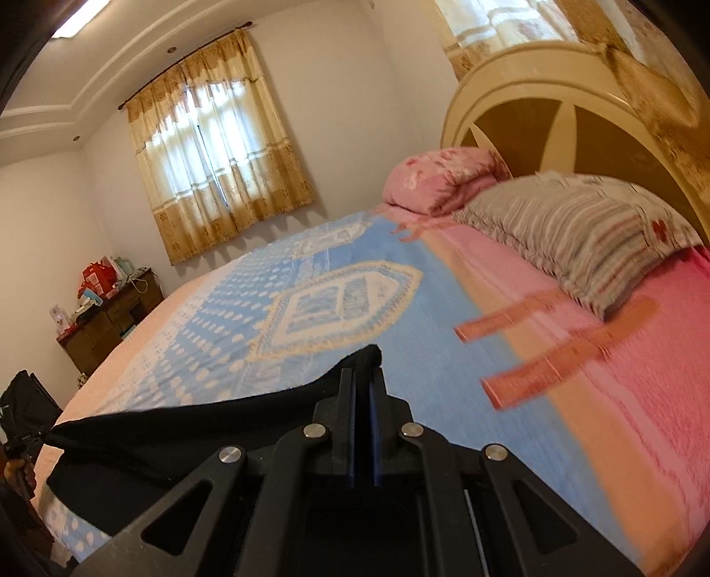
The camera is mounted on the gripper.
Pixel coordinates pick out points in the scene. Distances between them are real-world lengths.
Can you estimate how far the spot at [356, 214] is from the spot at [356, 311]?
Roughly 101.1 centimetres in a straight line.
Is the spot at [333, 475] nearer to the camera than the spot at [129, 310], or the other way round?
Going with the spot at [333, 475].
How far away does the spot at [356, 214] sit from the point where this was shot?
The spot at [356, 214] sits about 137.2 centimetres away.
Say which is nearer to the lens: the spot at [359, 274] or the spot at [422, 330].
Should be the spot at [422, 330].
Do you think the spot at [356, 311] or the spot at [546, 480] is closer to the camera?
Going with the spot at [546, 480].
What's the length of the vector from the spot at [546, 480] to the spot at [129, 310]?
283.0 centimetres or so.
How much is the distance from the spot at [359, 274] to the spot at [333, 475]?
About 58.0 centimetres.
